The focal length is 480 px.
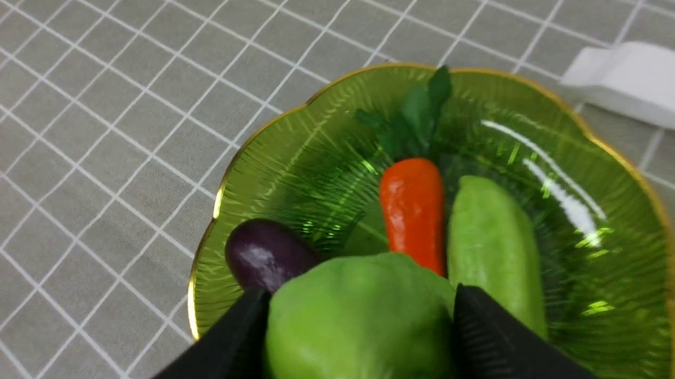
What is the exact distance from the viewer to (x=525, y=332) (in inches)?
3.54

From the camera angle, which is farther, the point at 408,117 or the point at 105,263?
the point at 105,263

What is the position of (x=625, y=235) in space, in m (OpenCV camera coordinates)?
(0.152, 0.024, 0.253)

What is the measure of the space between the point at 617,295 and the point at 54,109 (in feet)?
1.403

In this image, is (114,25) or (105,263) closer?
(105,263)

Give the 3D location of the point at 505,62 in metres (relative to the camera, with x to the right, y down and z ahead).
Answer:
(0.117, -0.089, 0.339)

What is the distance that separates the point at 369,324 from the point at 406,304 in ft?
0.045

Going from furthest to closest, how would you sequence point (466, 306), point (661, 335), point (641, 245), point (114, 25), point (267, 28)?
point (114, 25), point (267, 28), point (641, 245), point (661, 335), point (466, 306)

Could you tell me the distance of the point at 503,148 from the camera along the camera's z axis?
0.952 ft

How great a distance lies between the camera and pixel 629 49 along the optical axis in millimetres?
227

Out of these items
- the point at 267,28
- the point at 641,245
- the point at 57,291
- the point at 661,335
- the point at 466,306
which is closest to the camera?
the point at 466,306

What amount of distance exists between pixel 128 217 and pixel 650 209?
12.65 inches

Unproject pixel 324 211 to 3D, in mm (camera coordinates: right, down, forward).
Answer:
(-9, 14, 311)

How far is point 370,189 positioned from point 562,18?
0.189m

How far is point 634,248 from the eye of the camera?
249mm

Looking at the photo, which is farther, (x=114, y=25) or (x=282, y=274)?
(x=114, y=25)

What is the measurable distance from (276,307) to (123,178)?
300mm

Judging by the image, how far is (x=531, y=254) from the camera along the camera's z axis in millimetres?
233

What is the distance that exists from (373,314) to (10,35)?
519mm

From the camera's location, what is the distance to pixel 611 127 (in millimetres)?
300

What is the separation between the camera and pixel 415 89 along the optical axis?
0.958ft

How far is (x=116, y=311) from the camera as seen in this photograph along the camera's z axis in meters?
0.313

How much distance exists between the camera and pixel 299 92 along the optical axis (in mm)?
365
